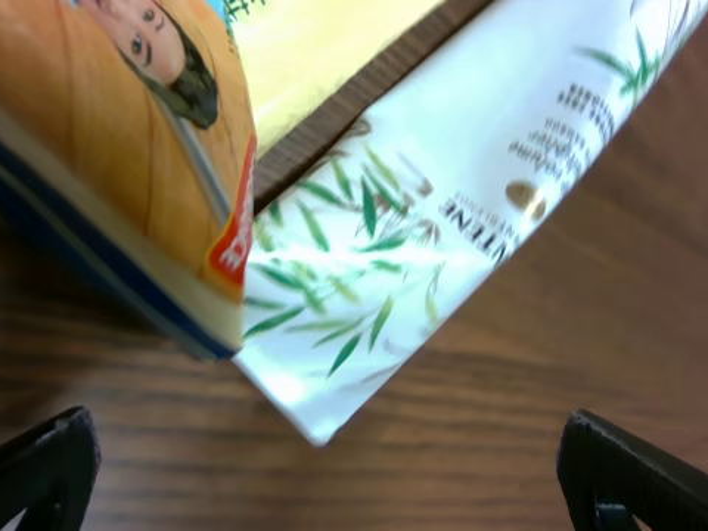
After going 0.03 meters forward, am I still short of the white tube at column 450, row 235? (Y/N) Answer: Y
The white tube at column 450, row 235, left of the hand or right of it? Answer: Right
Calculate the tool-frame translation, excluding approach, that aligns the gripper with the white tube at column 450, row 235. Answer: Right: 0.033 meters; up: 0.025 meters
